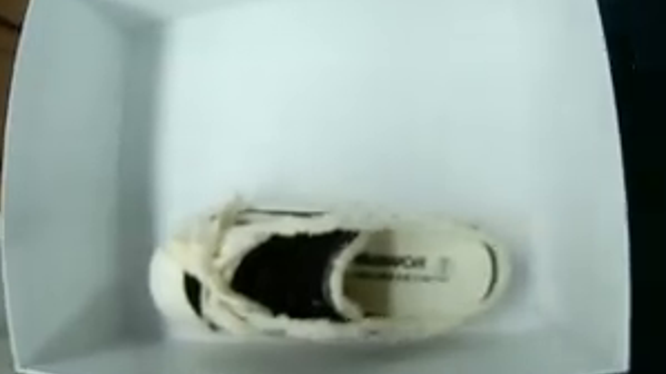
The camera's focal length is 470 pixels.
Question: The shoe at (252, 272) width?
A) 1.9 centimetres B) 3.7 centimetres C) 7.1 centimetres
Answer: C

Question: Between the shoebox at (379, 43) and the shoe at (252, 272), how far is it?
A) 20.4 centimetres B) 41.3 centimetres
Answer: A

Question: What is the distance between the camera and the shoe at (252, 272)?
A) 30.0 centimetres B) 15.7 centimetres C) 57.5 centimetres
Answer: A

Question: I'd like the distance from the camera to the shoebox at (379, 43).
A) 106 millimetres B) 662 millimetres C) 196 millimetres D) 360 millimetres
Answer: D

